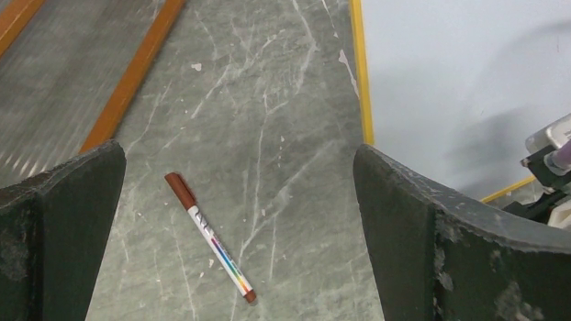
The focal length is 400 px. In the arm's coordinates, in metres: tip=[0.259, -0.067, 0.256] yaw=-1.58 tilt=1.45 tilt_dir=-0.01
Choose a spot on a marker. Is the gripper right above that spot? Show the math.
Marker: pixel (177, 182)
Where the gripper would land: (232, 267)
Offset right in the image ≈ -0.057 m
Offset up in the image ≈ 0.077 m
Image right, in the arm's axes = (cos(yaw), sin(yaw)) = (cos(-1.58), sin(-1.58)) = (-0.009, -1.000)
Image up, in the arm's axes = (-sin(yaw), cos(yaw)) = (1.000, -0.009)
Move = offset right × image right + offset up × image up = -0.057 × (-0.009, -1.000) + 0.077 × (1.000, -0.009) = (0.078, 0.056) m
Goal = tip + move = (0.259, -0.067) + (0.078, 0.056) = (0.337, -0.011) m
Length of the move = √(0.078² + 0.056²) = 0.096 m
Lined up (within 0.02 m)? 0.096 ≥ 0.02, so no
